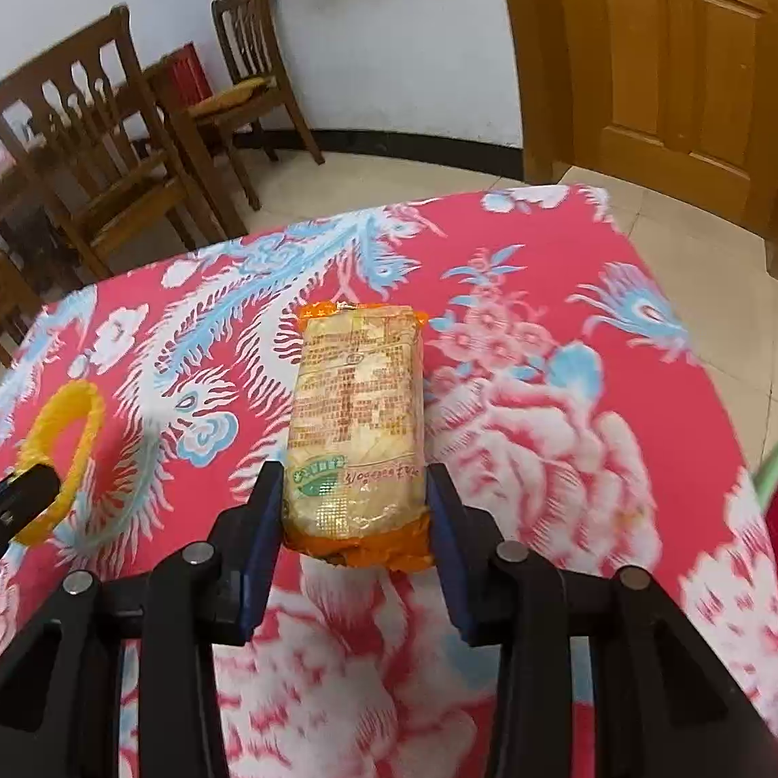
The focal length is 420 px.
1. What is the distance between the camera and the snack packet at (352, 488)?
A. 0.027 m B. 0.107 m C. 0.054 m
B
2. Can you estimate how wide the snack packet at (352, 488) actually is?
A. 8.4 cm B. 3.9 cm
B
